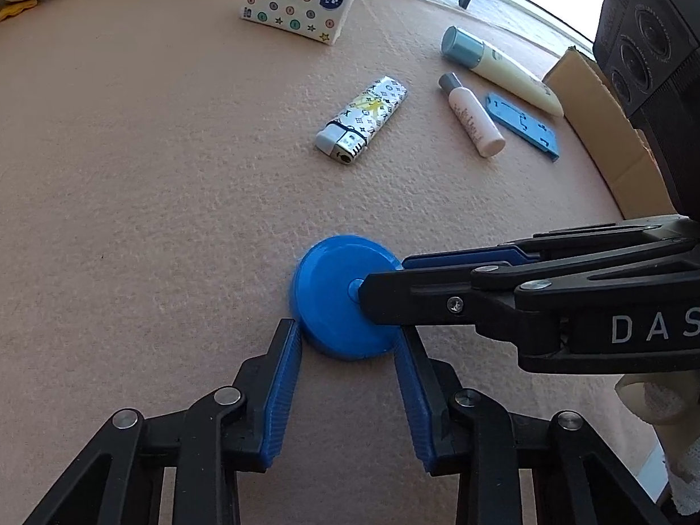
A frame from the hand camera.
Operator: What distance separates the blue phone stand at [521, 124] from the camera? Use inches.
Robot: Somewhere near 10.1 inches.
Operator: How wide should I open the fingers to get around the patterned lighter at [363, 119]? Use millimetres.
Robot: Somewhere near 22 millimetres.
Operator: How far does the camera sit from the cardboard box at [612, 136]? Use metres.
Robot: That's 0.266 metres.
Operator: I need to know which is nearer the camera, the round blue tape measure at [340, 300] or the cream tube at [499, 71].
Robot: Should be the round blue tape measure.
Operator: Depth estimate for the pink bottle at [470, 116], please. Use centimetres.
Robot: Roughly 21.4 centimetres.
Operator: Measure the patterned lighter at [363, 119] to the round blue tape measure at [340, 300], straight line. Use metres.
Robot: Best guess: 0.105 metres.
